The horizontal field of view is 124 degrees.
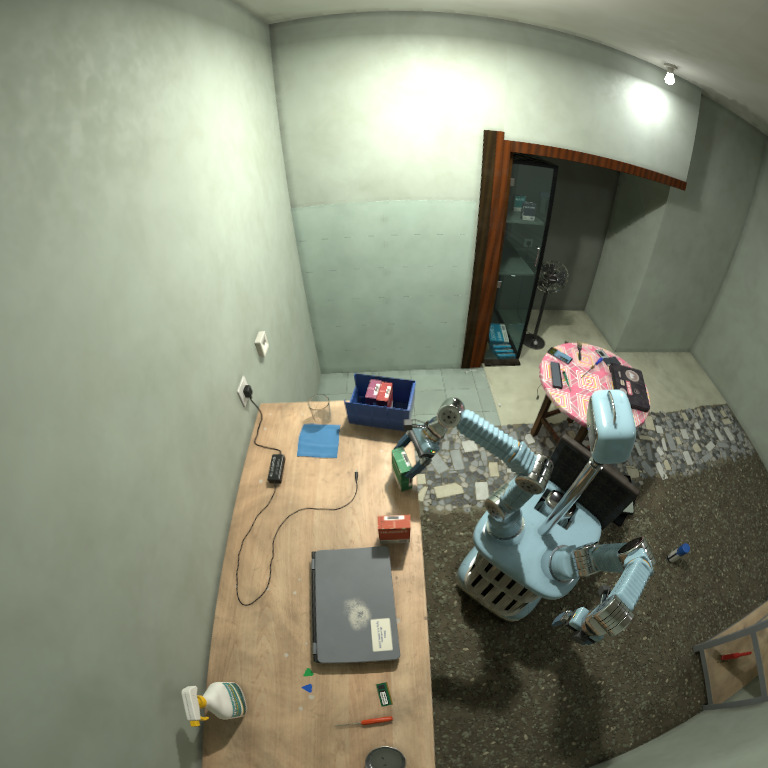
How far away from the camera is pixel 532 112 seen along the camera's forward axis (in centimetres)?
147.2

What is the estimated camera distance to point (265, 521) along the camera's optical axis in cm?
104.6

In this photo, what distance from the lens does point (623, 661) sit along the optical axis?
3.824 ft

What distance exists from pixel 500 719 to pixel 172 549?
5.379 feet

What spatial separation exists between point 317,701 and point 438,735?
1002 mm

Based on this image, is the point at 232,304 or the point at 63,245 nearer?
the point at 63,245

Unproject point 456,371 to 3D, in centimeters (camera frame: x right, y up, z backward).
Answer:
(57.9, 10.0, -280.3)

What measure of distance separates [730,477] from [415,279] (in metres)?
2.991

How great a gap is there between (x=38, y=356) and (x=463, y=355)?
2626 millimetres

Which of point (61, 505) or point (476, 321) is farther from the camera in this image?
point (476, 321)

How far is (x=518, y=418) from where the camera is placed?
242.9 cm

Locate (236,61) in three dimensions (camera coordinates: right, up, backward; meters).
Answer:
(-0.578, 1.264, -0.900)

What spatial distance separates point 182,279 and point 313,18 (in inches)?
64.03

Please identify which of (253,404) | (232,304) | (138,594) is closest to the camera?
(138,594)

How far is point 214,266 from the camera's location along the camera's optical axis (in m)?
1.008

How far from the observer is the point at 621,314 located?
2.750 meters

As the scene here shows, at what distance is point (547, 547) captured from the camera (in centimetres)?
125.9

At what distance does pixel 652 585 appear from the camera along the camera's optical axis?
56.66 inches

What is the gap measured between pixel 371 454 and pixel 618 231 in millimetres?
3079

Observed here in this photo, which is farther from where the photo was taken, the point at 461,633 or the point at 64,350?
the point at 461,633

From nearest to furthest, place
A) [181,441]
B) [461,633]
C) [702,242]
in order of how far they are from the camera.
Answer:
[181,441]
[461,633]
[702,242]

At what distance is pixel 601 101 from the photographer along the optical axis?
1.347m

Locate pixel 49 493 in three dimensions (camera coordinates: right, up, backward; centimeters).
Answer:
(-52.8, -17.3, -36.6)
